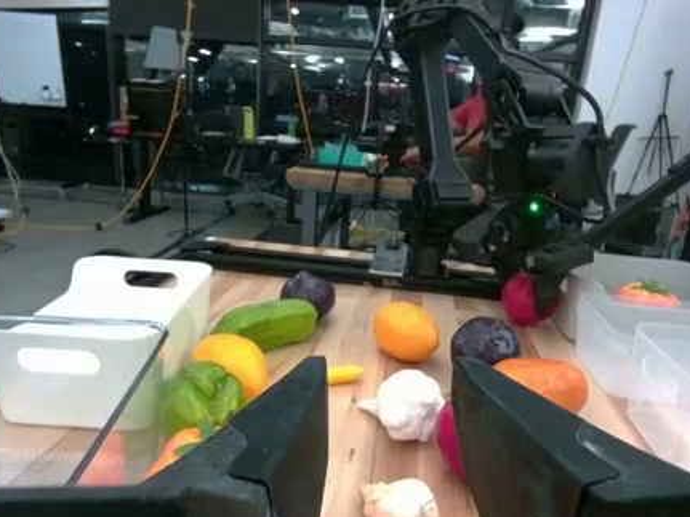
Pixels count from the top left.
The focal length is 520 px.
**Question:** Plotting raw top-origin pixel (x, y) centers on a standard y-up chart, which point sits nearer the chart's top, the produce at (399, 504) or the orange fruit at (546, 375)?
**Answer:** the produce

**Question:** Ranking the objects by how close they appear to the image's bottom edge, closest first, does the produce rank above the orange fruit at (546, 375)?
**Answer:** yes

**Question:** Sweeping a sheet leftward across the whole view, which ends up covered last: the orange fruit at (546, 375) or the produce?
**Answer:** the produce

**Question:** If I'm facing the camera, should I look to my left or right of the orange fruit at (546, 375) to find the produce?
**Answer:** right

